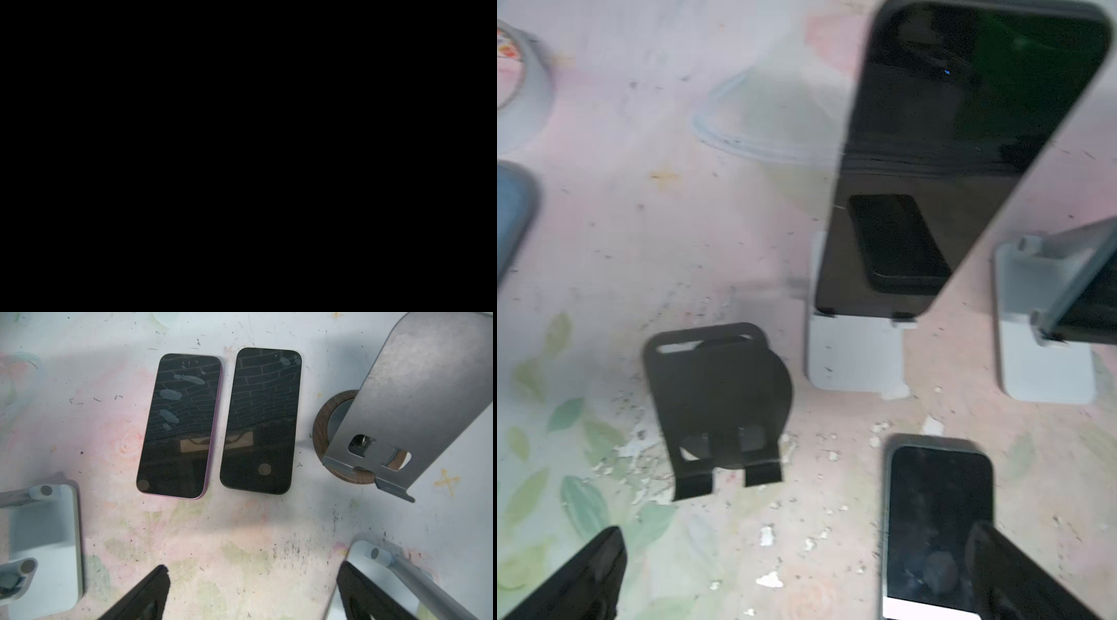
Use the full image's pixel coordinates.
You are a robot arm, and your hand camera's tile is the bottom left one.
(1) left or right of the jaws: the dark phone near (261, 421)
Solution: Right
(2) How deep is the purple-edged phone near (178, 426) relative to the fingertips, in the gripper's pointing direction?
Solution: 12.2 cm
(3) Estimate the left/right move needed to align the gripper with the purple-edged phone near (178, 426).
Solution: 7.3 cm to the left
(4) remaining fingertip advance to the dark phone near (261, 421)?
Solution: 12.3 cm
